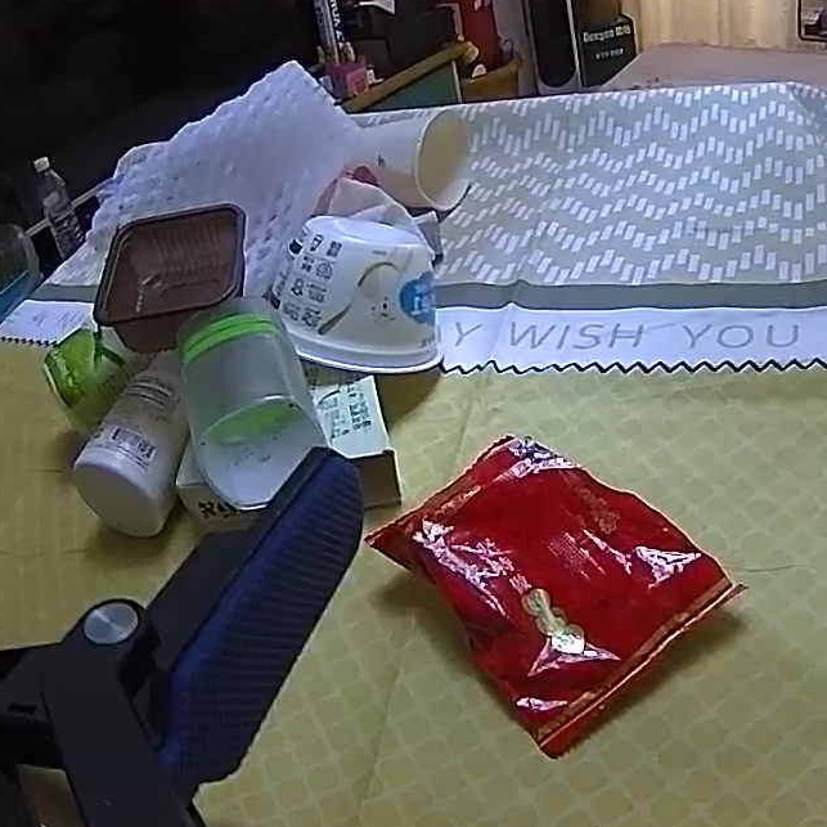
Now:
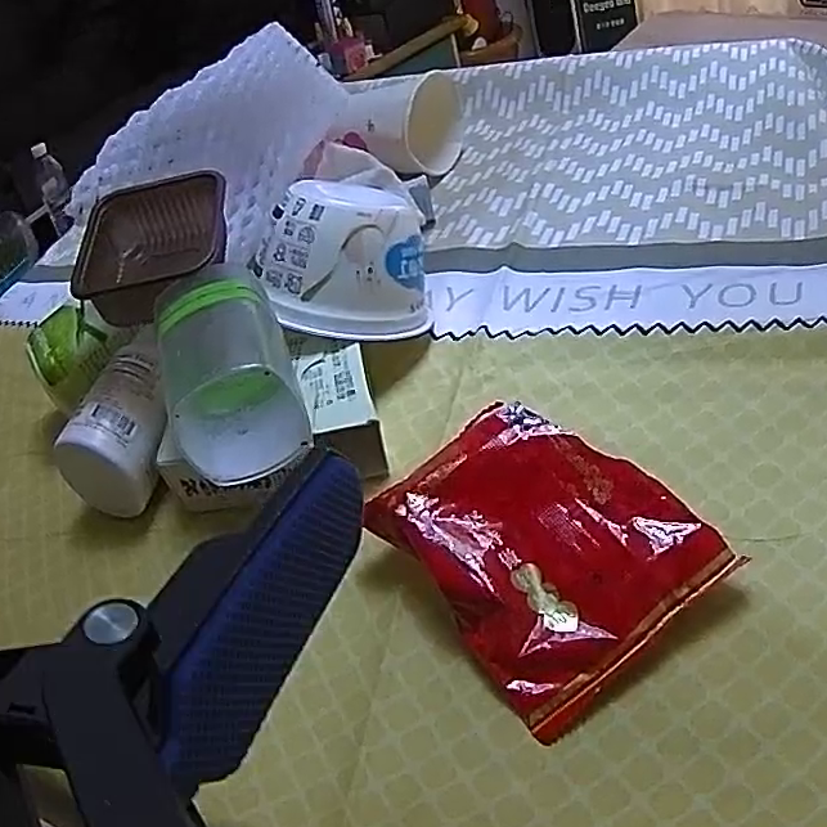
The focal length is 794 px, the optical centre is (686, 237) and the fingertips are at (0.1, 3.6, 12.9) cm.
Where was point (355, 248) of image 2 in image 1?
[371, 285]
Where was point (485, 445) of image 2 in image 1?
[497, 477]
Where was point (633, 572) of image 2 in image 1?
[636, 598]
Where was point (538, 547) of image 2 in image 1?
[547, 574]
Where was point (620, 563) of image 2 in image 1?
[624, 590]
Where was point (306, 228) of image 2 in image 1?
[324, 264]
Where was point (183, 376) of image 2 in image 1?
[207, 405]
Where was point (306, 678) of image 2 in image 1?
[318, 690]
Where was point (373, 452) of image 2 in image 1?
[388, 481]
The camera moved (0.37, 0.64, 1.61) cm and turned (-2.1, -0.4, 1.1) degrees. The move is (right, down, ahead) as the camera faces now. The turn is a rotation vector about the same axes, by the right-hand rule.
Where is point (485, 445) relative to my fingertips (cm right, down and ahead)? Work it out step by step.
Match in image 1: (497, 477)
Lens distortion: small
With the camera's turn undone = (497, 477) rotated by (2.1, 0.4, -1.1) degrees = (509, 449)
Shift in x = 509 − 485 = 24 px
Pixels from centre = 509 − 686 = -177 px
Depth = (focal length × move right − pixels from centre × move ahead) ÷ shift = (794 × 0.37 − (-177) × 1.61) ÷ 24 = (293.78 − (-284.97)) ÷ 24 = 578.75 ÷ 24 = 24.1 cm
Right of the camera ≈ -6.4 cm
Down from the camera ≈ 6.6 cm
From the fingertips = (right, down, depth) − fingertips = (-6.4, 6.6, 24.1) − (0.1, 3.6, 12.9) = (-6.5, 3.0, 11.2) cm
Between the fingers? no
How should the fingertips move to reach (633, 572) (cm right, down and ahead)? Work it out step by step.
Match in image 1: (636, 598)
Lens distortion: noticeable, but triangulation still works here
With the camera's turn undone = (636, 598) rotated by (2.1, 0.4, -1.1) degrees = (649, 564)
Shift in x = 649 − 633 = 16 px
Pixels from centre = 649 − 686 = -37 px
Depth = (focal length × move right − pixels from centre × move ahead) ÷ shift = (794 × 0.37 − (-37) × 1.61) ÷ 16 = (293.78 − (-59.57)) ÷ 16 = 353.35 ÷ 16 = 22.1 cm
Right of the camera ≈ -1.6 cm
Down from the camera ≈ 10.0 cm
From the fingertips = (right, down, depth) − fingertips = (-1.6, 10.0, 22.1) − (0.1, 3.6, 12.9) = (-1.7, 6.4, 9.2) cm
Between the fingers? no
